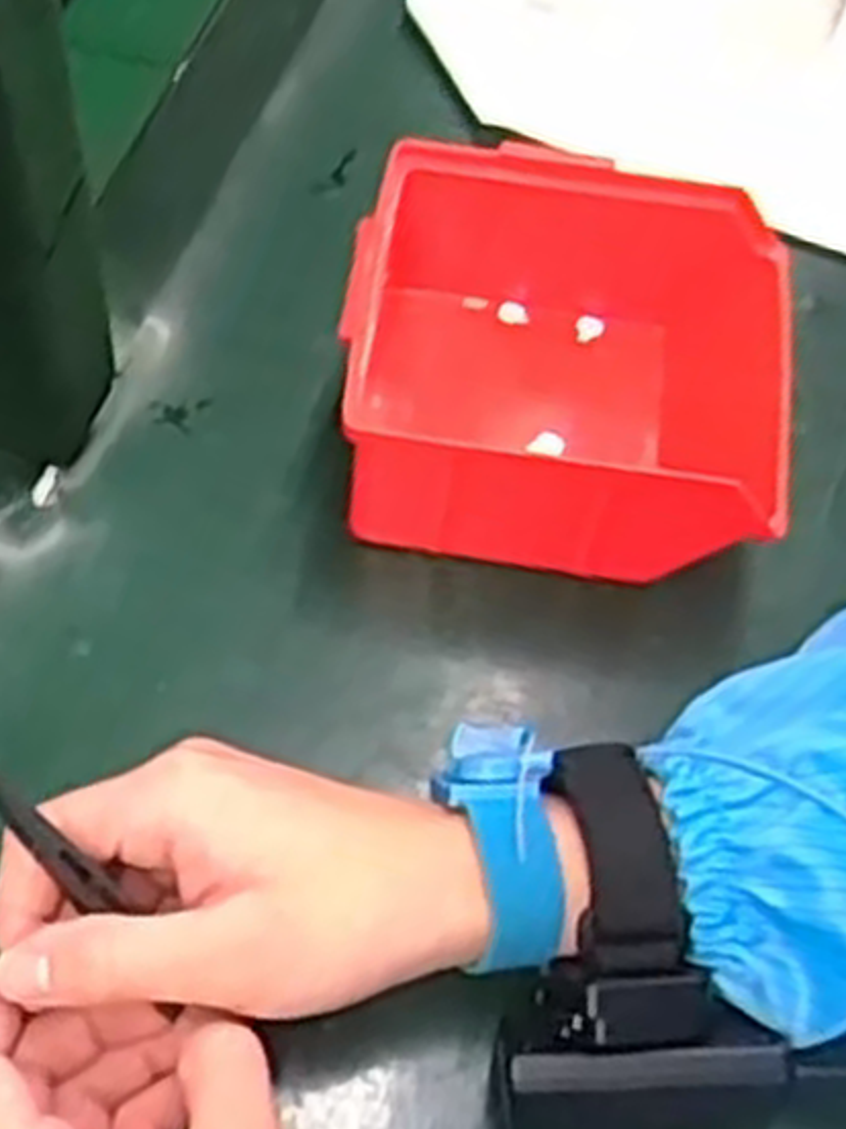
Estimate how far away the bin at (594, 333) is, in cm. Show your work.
Edge pixels: (345, 362), (794, 362)
Physical span: about 14.5 cm
Apparent span = 794 - 345 = 449 px
Focal length: about 1570 px
Depth = focal length * physical span / apparent span = 1570 * 14.5 / 449 = 50.7 cm
